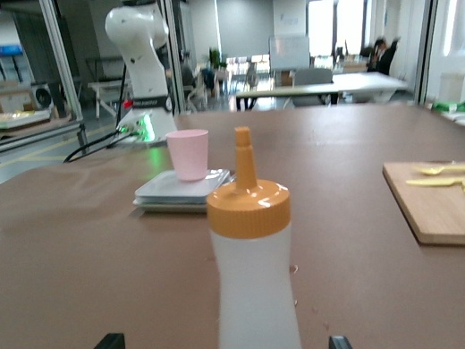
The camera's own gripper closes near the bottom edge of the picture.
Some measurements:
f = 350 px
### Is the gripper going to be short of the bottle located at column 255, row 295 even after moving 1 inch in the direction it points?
Yep

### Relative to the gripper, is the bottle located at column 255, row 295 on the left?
Nope

